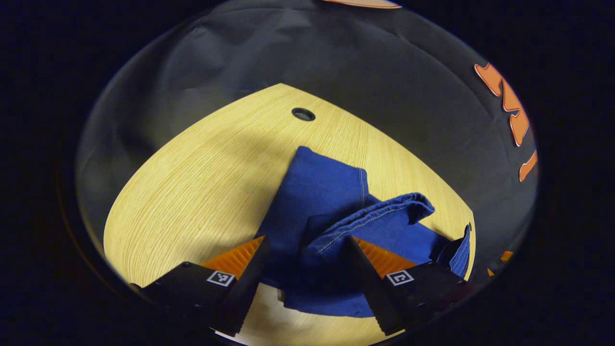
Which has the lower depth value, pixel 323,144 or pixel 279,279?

pixel 279,279

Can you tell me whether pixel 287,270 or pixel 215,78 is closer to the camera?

pixel 287,270

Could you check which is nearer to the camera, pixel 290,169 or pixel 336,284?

pixel 336,284

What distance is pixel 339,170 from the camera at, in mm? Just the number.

240

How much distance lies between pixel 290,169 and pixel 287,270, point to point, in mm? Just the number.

146

